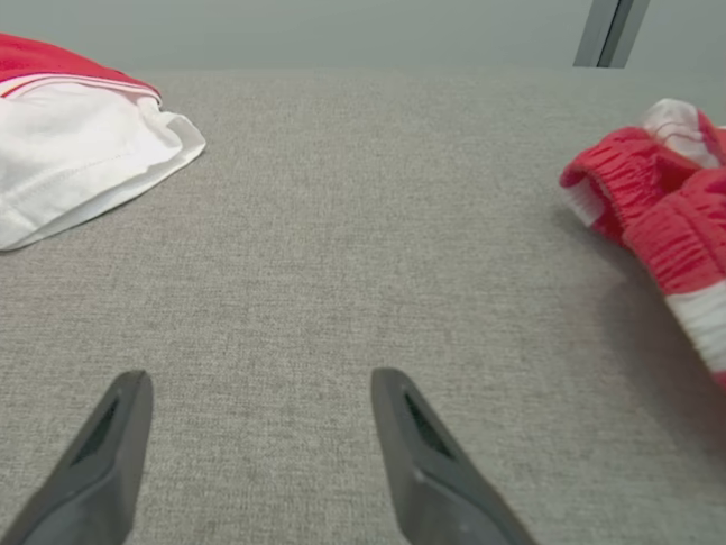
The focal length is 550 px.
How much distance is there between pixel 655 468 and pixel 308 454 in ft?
0.307

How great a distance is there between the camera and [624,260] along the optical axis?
8.66 inches

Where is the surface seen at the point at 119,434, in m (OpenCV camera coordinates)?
(-0.036, 0.024, 0.077)

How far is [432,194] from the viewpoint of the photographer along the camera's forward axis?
0.248 metres

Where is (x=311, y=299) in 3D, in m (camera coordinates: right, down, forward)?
(-0.018, 0.010, 0.194)

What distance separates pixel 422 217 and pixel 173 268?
102 millimetres

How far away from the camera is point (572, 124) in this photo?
31.3cm

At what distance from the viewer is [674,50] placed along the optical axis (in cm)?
69.5

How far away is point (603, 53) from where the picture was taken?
691mm

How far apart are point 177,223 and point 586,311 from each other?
157 millimetres

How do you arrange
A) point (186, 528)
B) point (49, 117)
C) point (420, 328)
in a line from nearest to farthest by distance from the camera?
1. point (186, 528)
2. point (420, 328)
3. point (49, 117)

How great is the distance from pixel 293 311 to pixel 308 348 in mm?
17

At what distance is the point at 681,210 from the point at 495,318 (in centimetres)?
6.0

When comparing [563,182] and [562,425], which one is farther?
[563,182]

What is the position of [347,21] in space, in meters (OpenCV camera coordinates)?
(-0.019, -0.277, 0.637)

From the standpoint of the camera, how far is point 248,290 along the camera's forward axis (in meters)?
0.196

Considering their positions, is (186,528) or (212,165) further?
(212,165)

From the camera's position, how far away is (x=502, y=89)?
359 millimetres

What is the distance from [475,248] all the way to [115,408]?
0.531ft

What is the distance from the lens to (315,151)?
0.914 ft

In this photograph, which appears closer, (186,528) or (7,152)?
(186,528)

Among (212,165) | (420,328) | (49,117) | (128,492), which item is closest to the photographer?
(128,492)

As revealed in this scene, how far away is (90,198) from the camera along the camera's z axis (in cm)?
22.1
